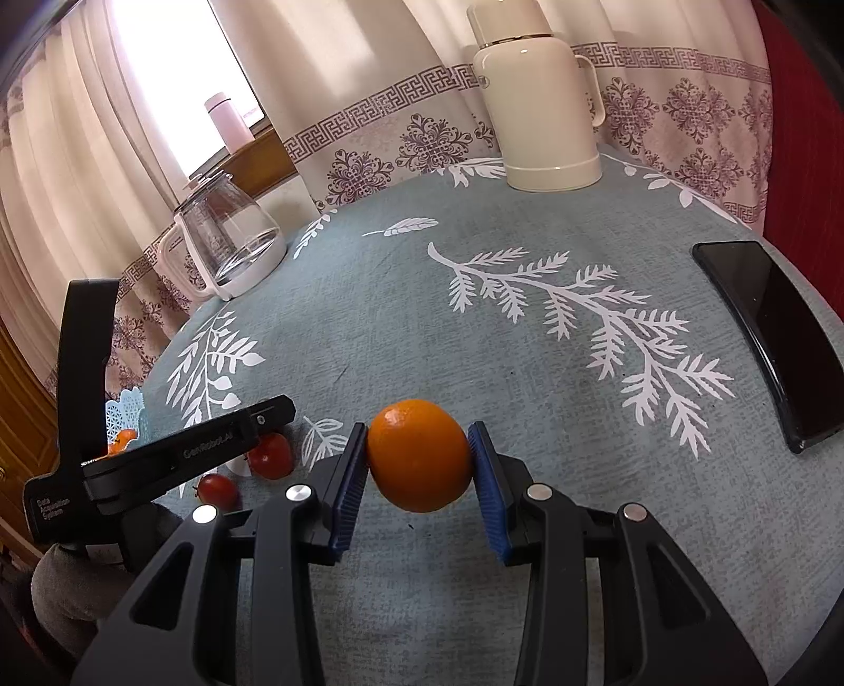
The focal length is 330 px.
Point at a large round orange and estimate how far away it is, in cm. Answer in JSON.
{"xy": [420, 460], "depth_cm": 10.0}
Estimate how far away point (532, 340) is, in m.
0.180
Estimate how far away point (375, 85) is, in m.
0.433
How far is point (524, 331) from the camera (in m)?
0.187
